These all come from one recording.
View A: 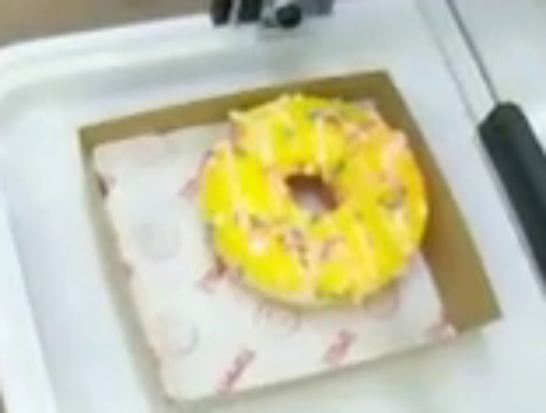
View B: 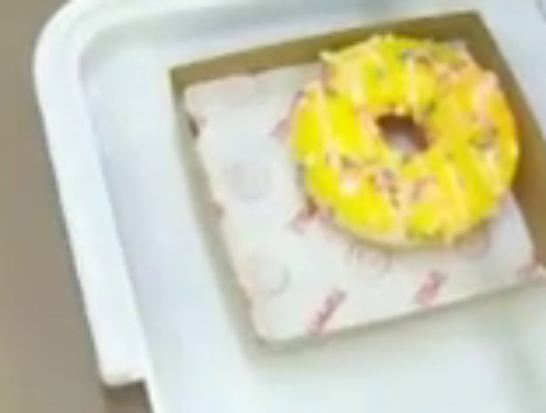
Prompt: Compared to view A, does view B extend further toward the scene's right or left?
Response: Left

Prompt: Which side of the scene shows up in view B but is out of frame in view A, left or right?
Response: Left

